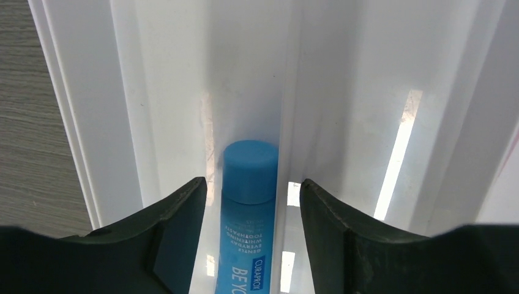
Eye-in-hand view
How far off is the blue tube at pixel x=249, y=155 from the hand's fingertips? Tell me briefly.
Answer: The gap is 0.023 m.
